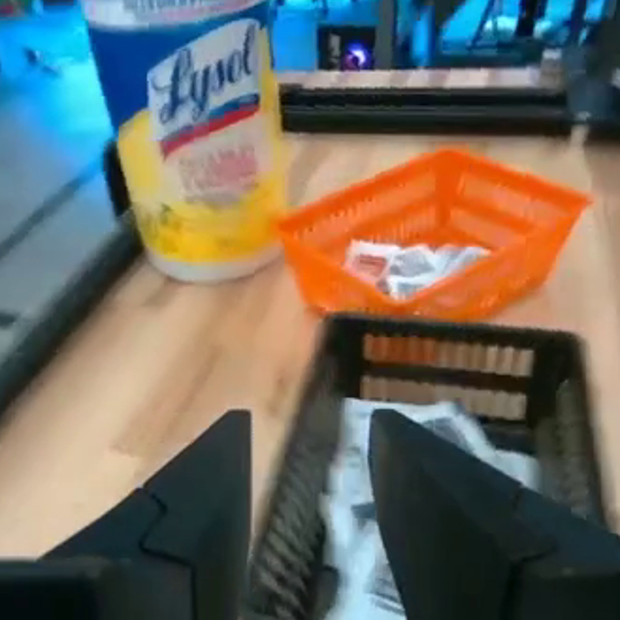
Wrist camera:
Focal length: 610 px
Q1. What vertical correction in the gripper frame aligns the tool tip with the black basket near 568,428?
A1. 6.3 cm down

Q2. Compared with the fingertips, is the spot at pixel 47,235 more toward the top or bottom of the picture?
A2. top

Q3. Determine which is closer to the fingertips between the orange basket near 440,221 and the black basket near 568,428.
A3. the black basket

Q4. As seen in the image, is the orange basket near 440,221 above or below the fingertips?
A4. above

